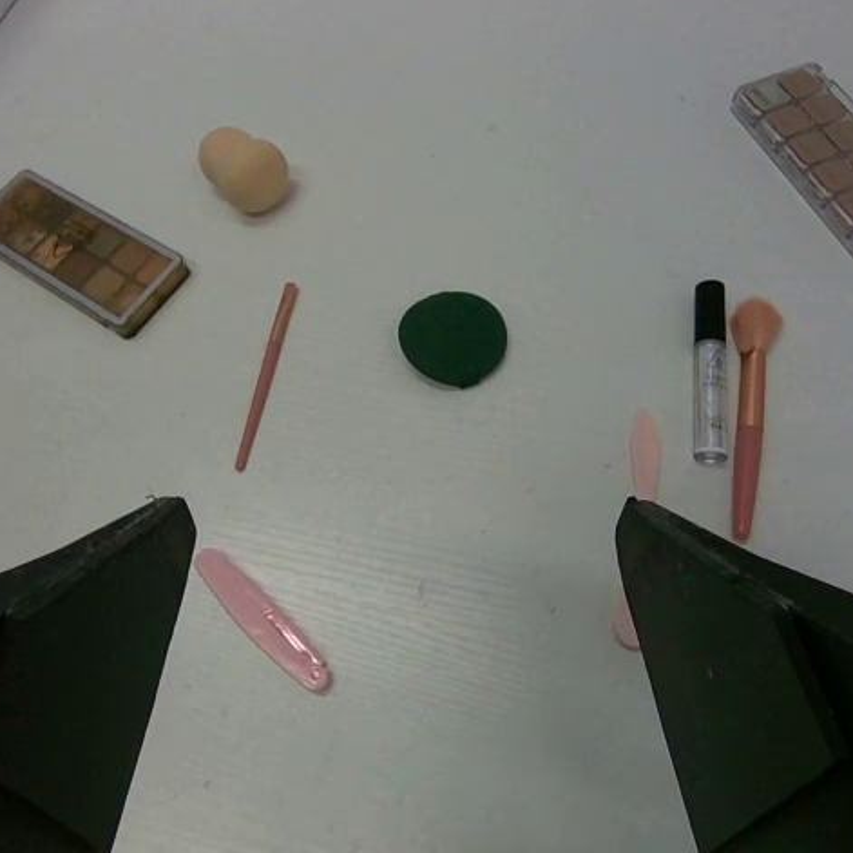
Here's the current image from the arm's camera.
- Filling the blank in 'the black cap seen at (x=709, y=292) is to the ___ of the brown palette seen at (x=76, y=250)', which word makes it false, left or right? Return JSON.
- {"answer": "left"}
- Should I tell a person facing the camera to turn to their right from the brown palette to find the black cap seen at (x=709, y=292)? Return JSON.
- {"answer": "no"}
